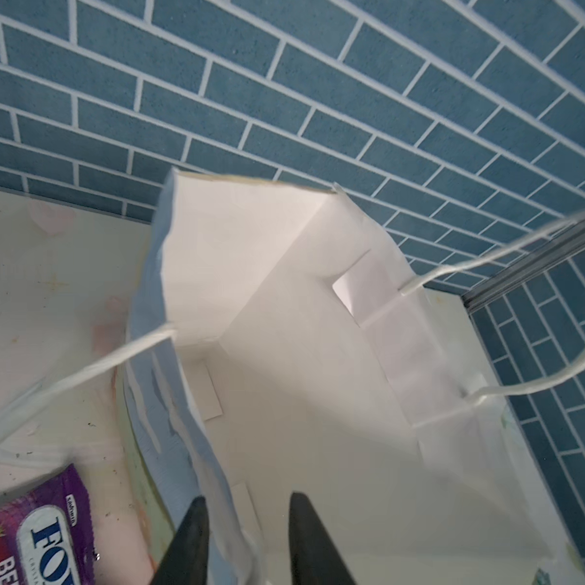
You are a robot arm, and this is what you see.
- Where does the purple candy packet sit relative to the end effector, in its frame, along all three axes? (Unit: m) Answer in JSON. Use signs: + is right and up and forward.
- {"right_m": -0.171, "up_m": -0.177, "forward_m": 0.090}
